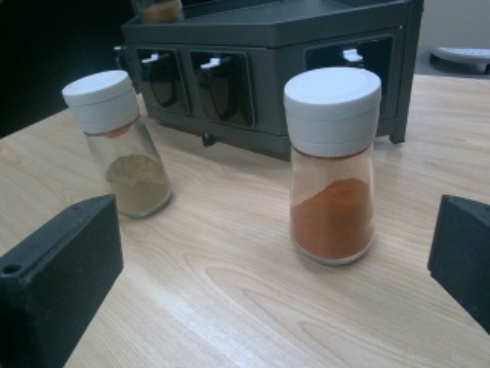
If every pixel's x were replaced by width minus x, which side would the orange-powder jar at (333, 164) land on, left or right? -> left
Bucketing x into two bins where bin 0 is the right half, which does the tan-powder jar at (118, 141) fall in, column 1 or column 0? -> column 1
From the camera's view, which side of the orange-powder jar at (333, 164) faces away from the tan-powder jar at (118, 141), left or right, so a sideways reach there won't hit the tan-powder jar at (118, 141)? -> right
